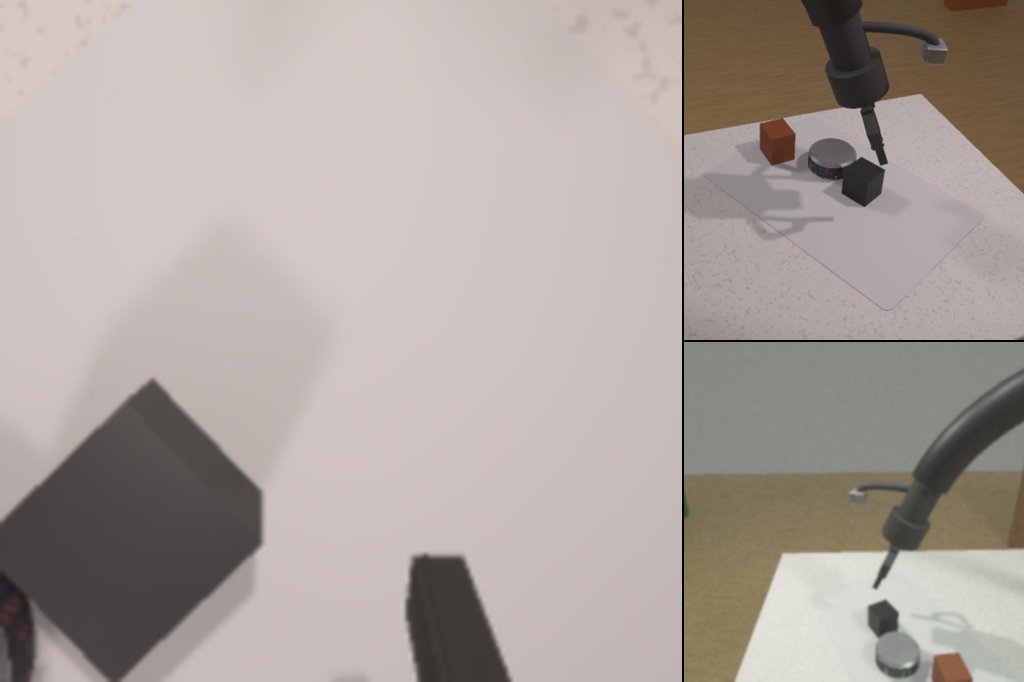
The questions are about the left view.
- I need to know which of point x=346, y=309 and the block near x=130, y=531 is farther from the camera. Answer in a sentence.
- In terms of distance to the camera, between point x=346, y=309 and the block near x=130, y=531 the larger belongs to point x=346, y=309.
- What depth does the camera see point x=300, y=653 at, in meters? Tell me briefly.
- From the lens, point x=300, y=653 is about 0.279 meters away.
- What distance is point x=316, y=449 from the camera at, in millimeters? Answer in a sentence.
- From where the picture was taken, point x=316, y=449 is about 275 millimeters away.
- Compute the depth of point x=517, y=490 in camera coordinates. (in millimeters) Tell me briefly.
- The camera is separated from point x=517, y=490 by 281 millimeters.
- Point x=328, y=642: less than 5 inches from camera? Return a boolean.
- false
